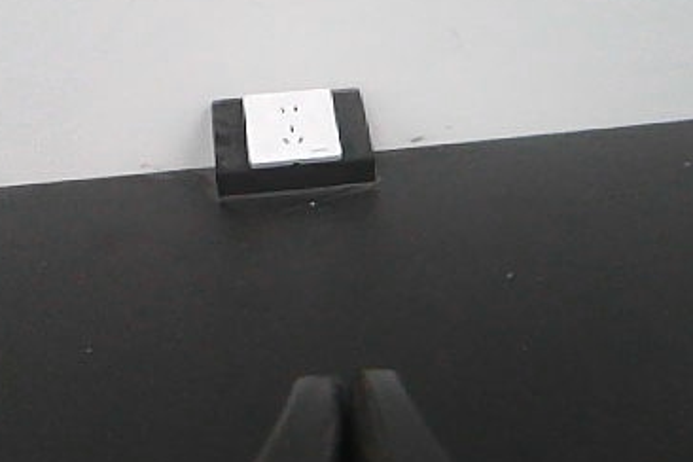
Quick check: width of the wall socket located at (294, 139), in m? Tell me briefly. About 0.082 m, judging by the image.
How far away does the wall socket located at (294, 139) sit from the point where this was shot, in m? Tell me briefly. Roughly 0.846 m.
